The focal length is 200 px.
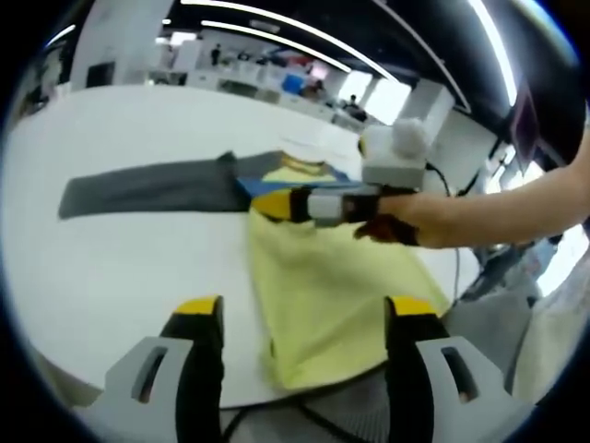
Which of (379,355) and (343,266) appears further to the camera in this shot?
(343,266)

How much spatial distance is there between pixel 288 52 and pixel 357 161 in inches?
261.44

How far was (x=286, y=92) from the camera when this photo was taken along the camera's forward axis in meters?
2.07

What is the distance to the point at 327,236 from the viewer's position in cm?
28.4

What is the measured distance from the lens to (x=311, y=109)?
2281 mm

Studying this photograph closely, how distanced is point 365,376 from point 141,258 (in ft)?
0.85

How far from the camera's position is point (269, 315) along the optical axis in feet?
0.51

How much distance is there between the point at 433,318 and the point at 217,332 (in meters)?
0.11

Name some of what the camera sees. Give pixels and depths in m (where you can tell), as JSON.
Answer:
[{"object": "grey sleeve", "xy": [147, 189], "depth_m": 0.206}, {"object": "white table", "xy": [121, 277]}]

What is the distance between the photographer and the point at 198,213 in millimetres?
224

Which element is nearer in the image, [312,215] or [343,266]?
[312,215]

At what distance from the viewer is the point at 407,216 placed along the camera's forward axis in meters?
0.17

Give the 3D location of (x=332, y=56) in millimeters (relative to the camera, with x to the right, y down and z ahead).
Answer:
(1013, -5492, 5092)

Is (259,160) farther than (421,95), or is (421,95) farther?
(421,95)

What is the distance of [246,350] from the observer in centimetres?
13.3

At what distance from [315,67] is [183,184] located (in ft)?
18.32

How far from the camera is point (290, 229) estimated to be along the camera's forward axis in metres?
0.26

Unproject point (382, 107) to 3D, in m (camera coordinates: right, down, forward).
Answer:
(2.423, -3.314, 5.013)
